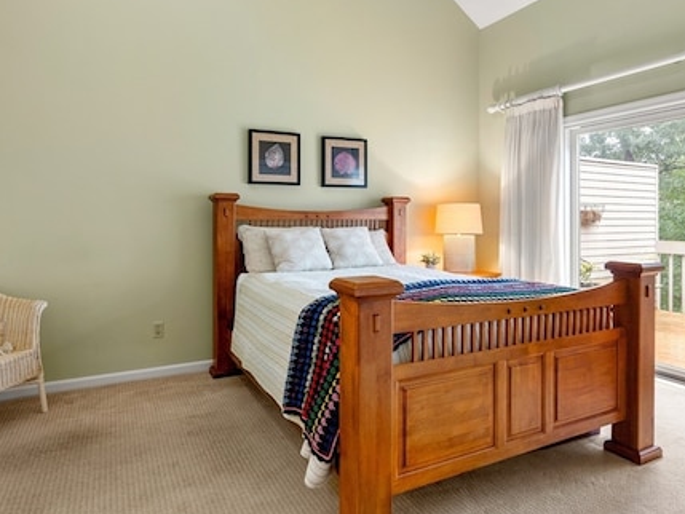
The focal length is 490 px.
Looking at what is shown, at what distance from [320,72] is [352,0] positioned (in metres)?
0.72

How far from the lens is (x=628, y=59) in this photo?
10.9 feet

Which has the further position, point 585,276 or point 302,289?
point 585,276

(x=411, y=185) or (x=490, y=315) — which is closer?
(x=490, y=315)

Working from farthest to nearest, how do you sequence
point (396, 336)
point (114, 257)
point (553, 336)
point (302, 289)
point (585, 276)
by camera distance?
1. point (585, 276)
2. point (114, 257)
3. point (302, 289)
4. point (553, 336)
5. point (396, 336)

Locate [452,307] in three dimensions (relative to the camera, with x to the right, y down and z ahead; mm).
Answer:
(401, 178, 1783)

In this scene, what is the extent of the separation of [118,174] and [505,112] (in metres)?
3.25

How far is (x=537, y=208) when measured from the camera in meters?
4.03

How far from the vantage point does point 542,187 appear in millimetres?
3971

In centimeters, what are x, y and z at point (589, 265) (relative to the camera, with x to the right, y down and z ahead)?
(202, 6, 397)

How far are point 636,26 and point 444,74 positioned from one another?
5.37 feet

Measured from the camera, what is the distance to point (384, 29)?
415cm

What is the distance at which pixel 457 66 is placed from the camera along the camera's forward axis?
180 inches

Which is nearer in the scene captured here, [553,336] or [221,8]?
[553,336]

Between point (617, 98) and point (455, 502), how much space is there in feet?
9.90

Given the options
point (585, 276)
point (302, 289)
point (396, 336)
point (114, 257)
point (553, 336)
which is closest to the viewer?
point (396, 336)

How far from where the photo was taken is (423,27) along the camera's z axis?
4352 mm

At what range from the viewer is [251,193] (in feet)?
12.2

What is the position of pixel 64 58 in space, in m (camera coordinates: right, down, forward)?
(-1.79, -1.28, 3.10)

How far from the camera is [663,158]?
3337mm

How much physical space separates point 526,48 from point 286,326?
334 cm

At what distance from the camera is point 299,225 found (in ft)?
12.7

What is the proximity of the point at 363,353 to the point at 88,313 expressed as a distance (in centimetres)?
246
